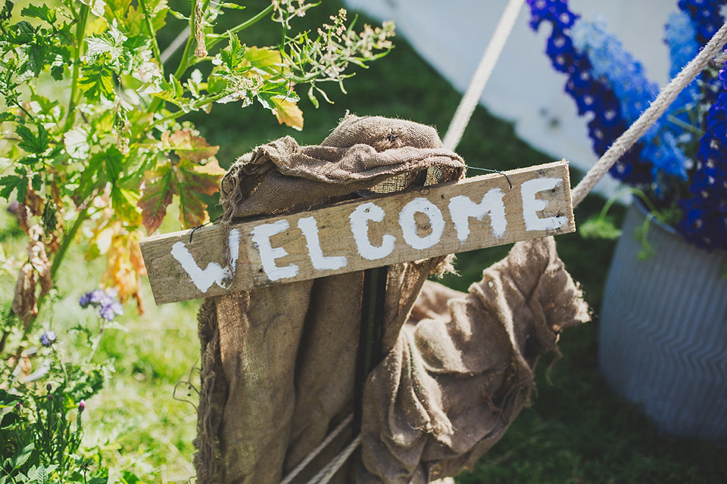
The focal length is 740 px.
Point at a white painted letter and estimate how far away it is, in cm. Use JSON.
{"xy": [211, 268], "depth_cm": 80.0}
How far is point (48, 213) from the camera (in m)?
0.987
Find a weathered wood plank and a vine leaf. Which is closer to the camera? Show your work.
Weathered wood plank: at (365, 233), depth ≈ 79.7 cm
Vine leaf: at (180, 187), depth ≈ 93.7 cm
Compare the depths: 79.7 < 93.7
Closer: weathered wood plank
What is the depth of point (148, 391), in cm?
144.9
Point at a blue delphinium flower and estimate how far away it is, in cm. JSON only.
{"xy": [630, 92], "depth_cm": 132.3}
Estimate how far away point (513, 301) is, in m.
0.964
